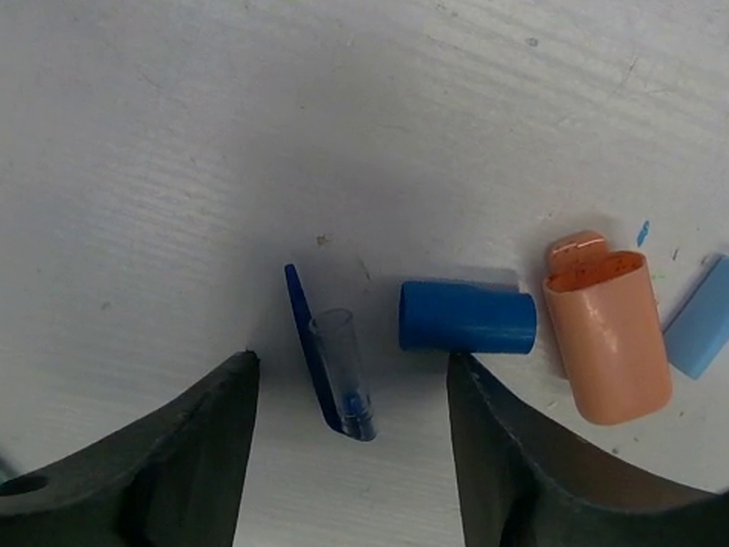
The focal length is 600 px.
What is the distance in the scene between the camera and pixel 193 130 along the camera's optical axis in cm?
13.2

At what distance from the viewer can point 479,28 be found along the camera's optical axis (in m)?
0.125

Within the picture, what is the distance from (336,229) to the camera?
140mm

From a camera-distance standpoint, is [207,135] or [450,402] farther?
[450,402]

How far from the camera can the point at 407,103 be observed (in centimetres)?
13.0

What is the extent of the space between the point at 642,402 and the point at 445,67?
90 mm

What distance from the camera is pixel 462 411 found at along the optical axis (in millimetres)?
128

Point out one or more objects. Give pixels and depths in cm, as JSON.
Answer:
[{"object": "orange cap", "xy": [605, 333], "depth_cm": 13.1}, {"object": "dark blue cap", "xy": [466, 317], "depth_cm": 13.5}, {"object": "blue clip", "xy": [335, 372], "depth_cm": 15.0}, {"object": "light blue cap", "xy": [716, 315], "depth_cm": 14.0}]

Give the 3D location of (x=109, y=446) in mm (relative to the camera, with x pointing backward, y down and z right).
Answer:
(-91, 26, -38)

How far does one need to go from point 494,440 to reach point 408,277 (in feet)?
0.188

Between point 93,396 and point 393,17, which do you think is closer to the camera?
point 393,17

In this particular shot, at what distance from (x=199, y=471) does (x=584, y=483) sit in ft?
0.204

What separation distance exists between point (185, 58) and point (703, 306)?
0.134m

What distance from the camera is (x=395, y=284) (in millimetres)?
145

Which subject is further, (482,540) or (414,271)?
(414,271)

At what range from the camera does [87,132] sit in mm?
132

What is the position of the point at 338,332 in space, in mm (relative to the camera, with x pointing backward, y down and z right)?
(-147, 14, -6)

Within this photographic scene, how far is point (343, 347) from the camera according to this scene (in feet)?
0.487
